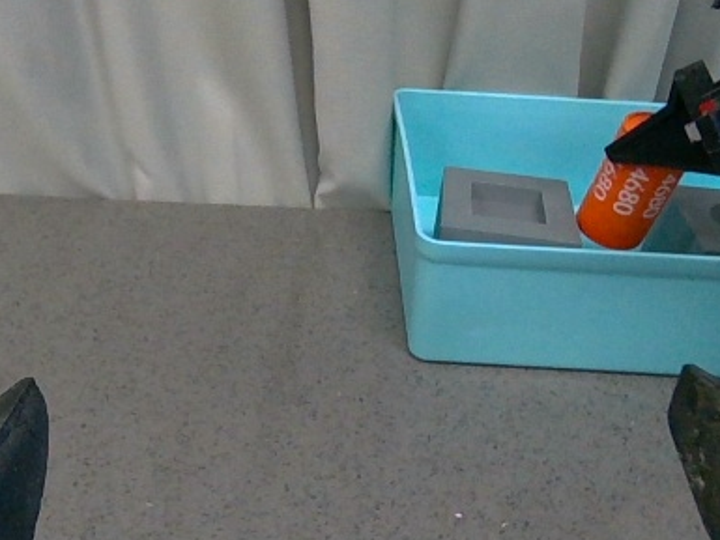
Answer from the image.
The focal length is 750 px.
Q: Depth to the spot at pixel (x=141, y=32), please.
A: 0.574 m.
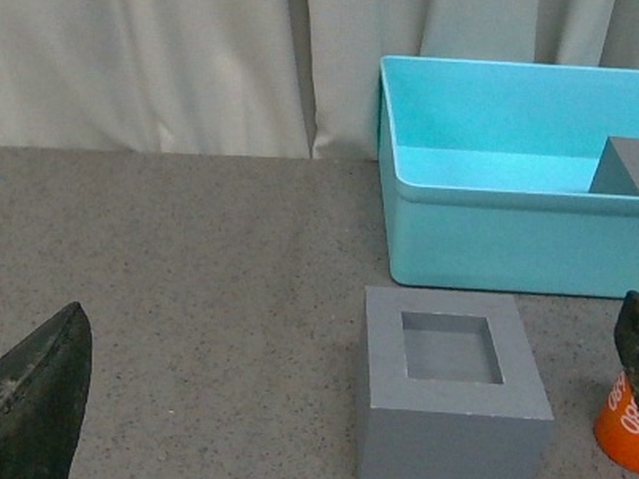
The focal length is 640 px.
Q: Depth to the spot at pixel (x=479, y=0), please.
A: 0.579 m.
